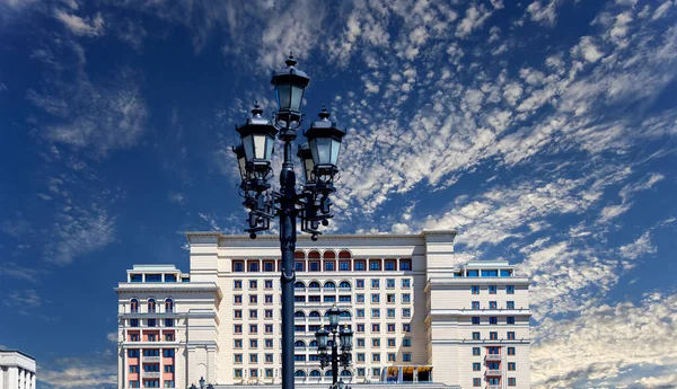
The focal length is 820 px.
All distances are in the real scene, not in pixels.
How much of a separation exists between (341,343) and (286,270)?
1622 centimetres

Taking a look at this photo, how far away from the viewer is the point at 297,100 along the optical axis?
15.6 m

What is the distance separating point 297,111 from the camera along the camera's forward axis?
51.1 ft

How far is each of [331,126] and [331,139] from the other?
24cm

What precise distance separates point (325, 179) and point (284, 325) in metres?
2.88

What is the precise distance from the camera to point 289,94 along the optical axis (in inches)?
611

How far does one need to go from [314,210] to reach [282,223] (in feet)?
2.74

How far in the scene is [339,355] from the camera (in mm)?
29172

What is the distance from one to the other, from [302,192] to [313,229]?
0.85 metres

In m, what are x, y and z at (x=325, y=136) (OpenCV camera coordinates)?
(-0.24, -1.08, 15.47)

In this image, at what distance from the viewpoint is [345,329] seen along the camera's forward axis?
30.6 metres

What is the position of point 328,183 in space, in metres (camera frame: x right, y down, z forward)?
(-0.18, -0.21, 15.58)

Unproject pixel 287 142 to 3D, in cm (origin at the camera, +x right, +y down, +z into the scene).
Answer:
(-97, -98, 1565)

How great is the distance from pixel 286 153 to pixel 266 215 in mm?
1221

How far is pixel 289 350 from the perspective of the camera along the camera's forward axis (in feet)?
49.1

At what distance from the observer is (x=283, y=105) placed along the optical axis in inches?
612

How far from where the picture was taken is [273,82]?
611 inches

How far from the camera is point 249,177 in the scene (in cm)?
1545
